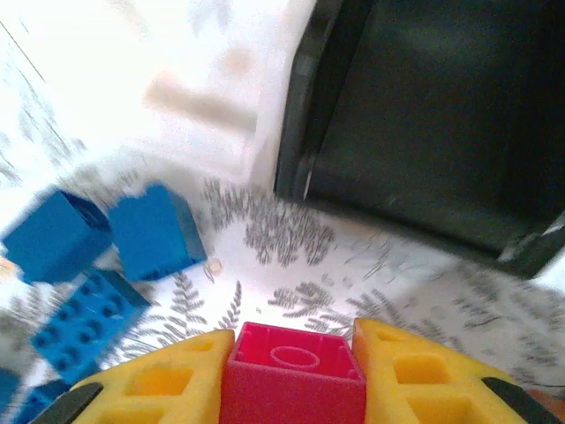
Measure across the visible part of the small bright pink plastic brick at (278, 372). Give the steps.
True size ≈ 2.9 cm
Edge pixels: (222, 372), (361, 372)
Apparent size = 361 − 222 = 139 px
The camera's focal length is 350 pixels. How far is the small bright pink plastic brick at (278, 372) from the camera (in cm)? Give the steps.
Distance = focal length × true size / apparent size = 350 × 2.9 / 139 = 7.3 cm
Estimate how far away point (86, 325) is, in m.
0.17
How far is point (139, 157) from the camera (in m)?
0.21
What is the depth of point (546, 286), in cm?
17.1
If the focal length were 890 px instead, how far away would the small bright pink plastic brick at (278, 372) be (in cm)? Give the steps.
Distance = focal length × true size / apparent size = 890 × 2.9 / 139 = 18.6 cm
